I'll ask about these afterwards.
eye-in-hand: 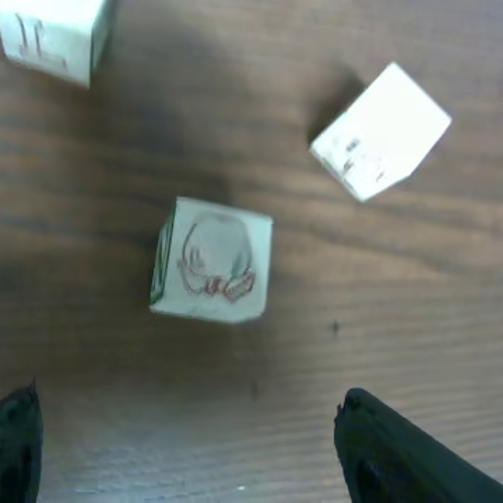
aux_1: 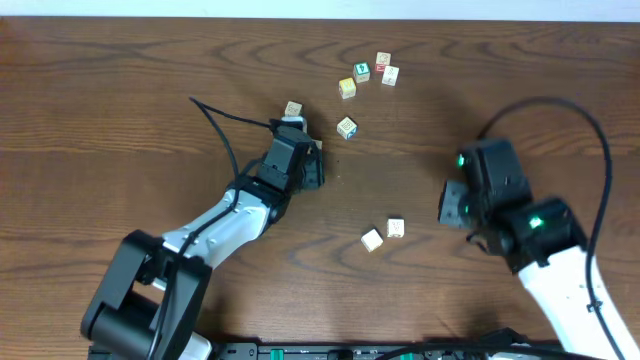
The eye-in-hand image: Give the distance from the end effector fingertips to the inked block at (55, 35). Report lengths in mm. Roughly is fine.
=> 120 mm
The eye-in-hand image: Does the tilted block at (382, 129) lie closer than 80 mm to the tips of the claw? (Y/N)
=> N
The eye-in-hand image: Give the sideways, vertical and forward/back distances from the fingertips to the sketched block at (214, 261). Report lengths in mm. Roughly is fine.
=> 7 mm right / 13 mm up / 44 mm forward
